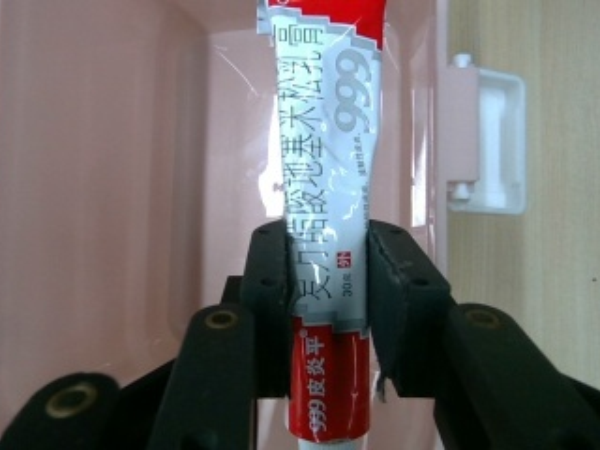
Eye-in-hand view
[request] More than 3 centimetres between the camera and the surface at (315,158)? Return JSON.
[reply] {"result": true}
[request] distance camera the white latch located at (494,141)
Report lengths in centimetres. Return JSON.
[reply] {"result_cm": 13.2}
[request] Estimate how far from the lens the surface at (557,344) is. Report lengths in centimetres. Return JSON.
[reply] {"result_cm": 22.2}
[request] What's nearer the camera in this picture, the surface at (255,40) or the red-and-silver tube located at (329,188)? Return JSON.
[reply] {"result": "red-and-silver tube located at (329,188)"}
